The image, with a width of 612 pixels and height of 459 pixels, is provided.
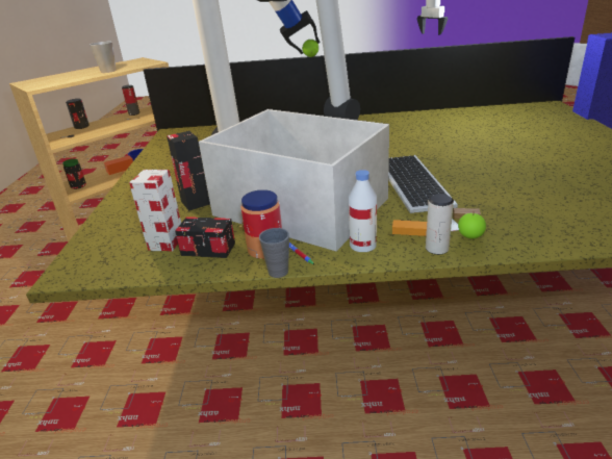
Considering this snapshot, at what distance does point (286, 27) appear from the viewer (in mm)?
1652

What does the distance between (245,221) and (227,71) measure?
59.1cm

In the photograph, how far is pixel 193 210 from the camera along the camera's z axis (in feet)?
4.383

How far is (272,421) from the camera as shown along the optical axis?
1.526 m

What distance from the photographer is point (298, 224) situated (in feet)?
3.722

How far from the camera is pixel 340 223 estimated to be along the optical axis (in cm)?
109.3

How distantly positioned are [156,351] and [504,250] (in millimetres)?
1360

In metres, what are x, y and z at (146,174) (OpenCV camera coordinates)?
(-0.385, -0.134, 1.104)

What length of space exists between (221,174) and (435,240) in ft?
1.848

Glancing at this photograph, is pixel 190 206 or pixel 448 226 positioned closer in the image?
pixel 448 226

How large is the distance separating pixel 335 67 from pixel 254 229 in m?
0.586

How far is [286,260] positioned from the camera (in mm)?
1019

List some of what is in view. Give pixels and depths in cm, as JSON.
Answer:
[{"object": "bottle", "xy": [362, 213], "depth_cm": 104.4}, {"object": "keyboard", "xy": [413, 182], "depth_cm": 135.8}, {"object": "can", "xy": [438, 224], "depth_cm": 102.2}, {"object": "cup", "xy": [276, 251], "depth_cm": 98.7}]

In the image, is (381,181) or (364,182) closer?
(364,182)

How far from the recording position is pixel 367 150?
1.129 metres

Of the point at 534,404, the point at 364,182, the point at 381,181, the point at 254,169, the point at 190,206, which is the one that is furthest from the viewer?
the point at 534,404

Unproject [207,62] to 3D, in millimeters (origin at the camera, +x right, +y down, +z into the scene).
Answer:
(-299, -506, 1382)

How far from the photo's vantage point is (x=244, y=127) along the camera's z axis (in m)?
1.317
